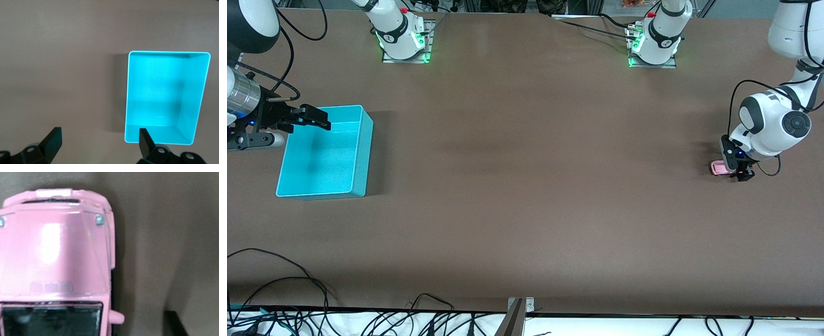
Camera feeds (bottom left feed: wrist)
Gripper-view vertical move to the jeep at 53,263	Up
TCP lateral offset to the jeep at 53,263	Left by 0.5 inches
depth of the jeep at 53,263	4.3 inches
